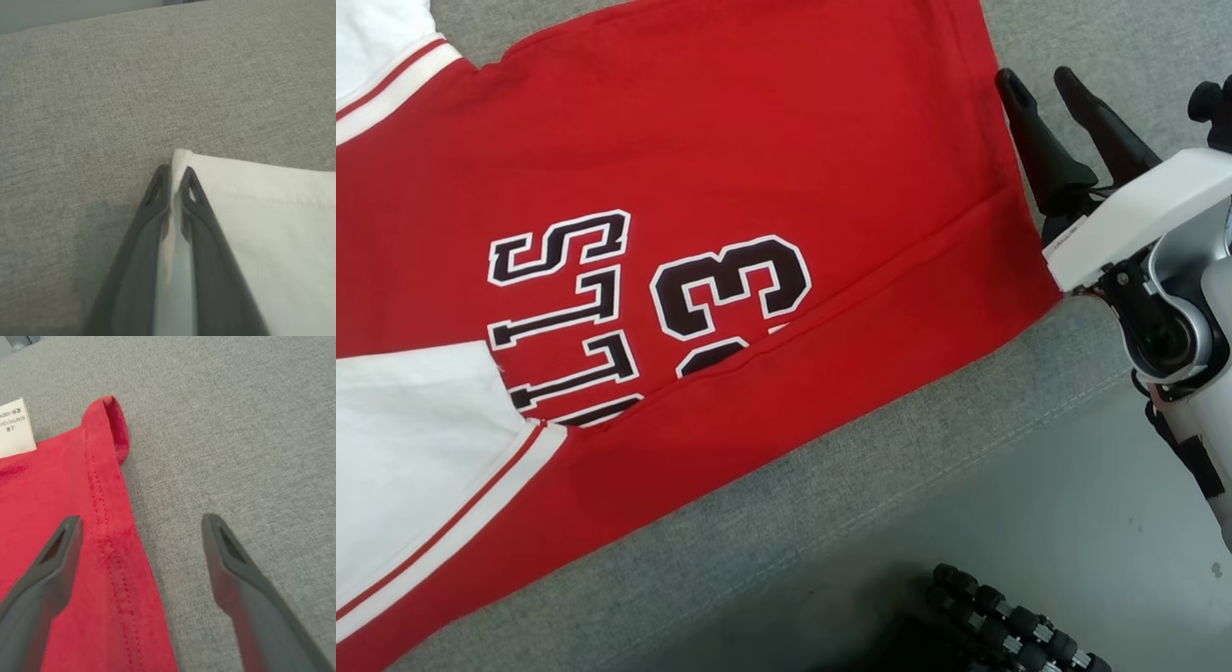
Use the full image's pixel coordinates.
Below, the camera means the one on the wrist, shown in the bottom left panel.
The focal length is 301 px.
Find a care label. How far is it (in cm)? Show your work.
Location: (13, 427)
Endpoints: (4, 405), (16, 454)
Apparent size = sqrt((16 - 4)**2 + (454 - 405)**2) = 50 px
True size ~ 3.2 cm
Depth = focal length * true size / apparent size = 301 * 3.2 / 50 = 19.3 cm
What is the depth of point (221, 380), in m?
0.185
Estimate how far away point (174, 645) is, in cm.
11.9
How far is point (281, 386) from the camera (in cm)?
16.9
